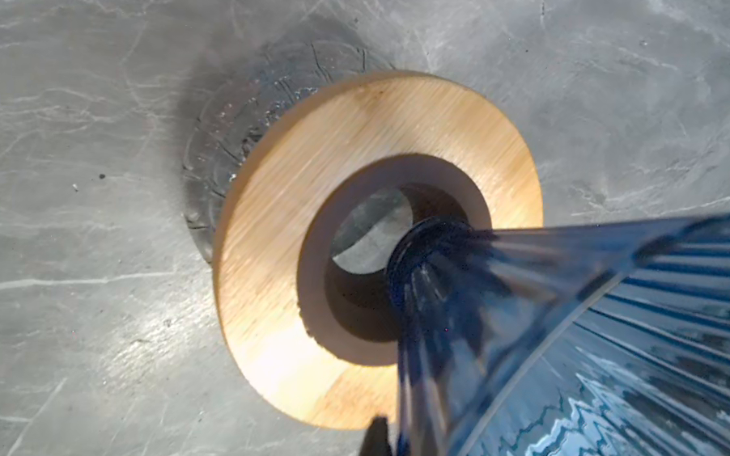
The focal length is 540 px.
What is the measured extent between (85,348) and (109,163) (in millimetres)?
76

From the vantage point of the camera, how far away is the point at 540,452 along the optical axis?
0.14 metres

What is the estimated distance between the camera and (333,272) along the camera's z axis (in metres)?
0.16

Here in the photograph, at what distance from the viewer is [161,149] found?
22.7 cm

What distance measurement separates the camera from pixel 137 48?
210 millimetres

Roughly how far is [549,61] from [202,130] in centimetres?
18.1

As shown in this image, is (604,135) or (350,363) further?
(604,135)

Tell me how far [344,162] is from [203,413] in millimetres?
185

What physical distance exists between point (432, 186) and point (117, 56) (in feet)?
0.45

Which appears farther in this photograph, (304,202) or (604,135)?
(604,135)

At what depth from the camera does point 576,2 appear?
27.1 cm

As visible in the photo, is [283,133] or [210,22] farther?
[210,22]

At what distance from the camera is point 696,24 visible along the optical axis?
30.8 centimetres

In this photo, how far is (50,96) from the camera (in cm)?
20.6

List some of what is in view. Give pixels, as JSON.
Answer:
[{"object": "wooden ring", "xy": [290, 186]}, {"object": "blue ribbed glass dripper", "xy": [617, 380]}]

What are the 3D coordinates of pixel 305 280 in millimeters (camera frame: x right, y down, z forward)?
(-15, 12, 148)

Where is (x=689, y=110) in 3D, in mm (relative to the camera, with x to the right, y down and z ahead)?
(211, -72, 331)

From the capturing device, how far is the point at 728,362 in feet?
0.37
